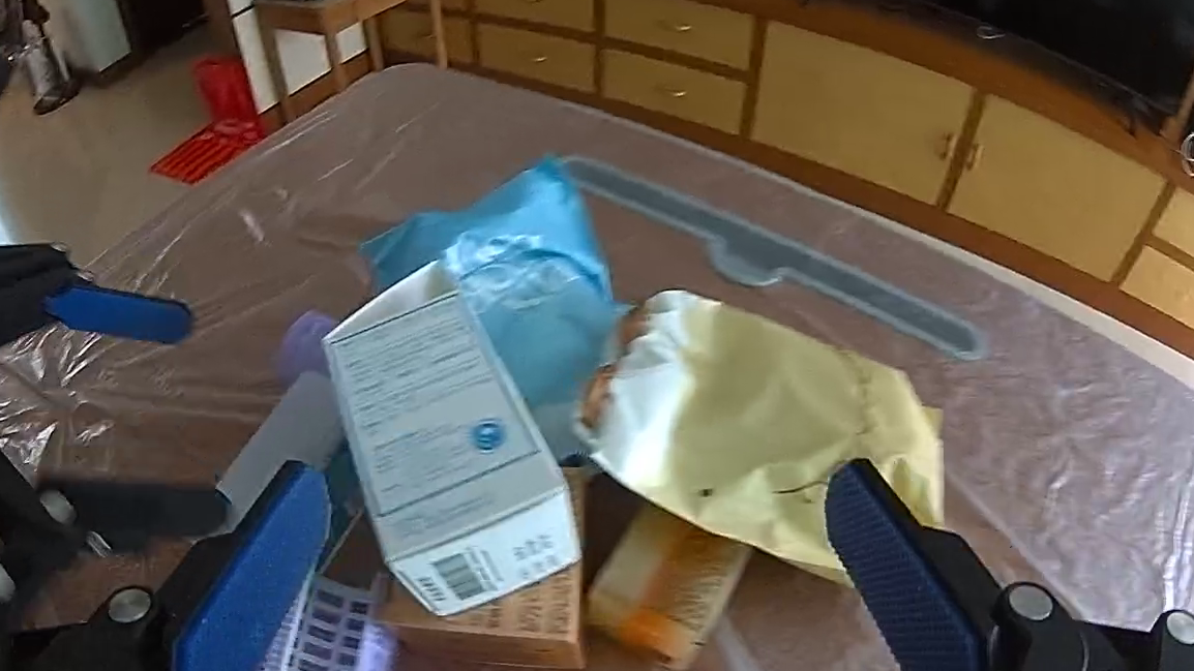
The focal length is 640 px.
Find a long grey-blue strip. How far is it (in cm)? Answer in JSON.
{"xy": [747, 254], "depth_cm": 33.1}
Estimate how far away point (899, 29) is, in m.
1.35
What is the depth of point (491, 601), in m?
0.16
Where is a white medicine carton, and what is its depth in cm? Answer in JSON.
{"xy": [459, 479], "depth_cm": 14.8}
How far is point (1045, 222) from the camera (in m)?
1.31
